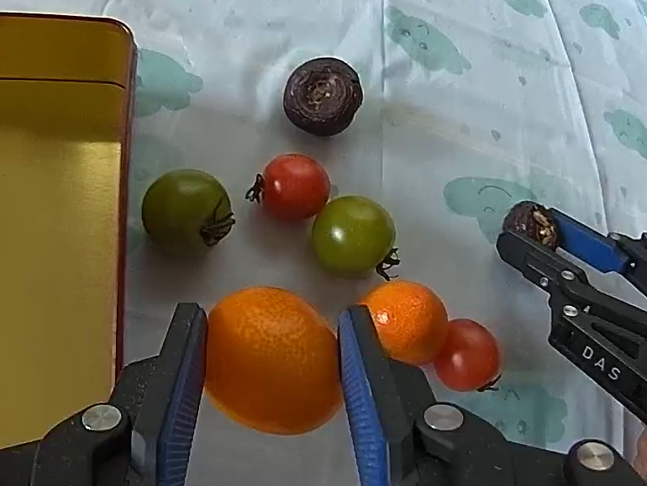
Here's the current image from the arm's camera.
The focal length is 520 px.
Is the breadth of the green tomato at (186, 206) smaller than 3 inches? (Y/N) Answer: Y.
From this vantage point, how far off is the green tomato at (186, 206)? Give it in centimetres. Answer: Around 20.0 centimetres.
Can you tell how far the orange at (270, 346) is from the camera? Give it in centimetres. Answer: Around 11.2 centimetres.
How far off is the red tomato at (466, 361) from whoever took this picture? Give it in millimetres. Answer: Around 202 millimetres.
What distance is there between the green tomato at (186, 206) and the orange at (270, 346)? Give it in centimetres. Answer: Around 9.9 centimetres.
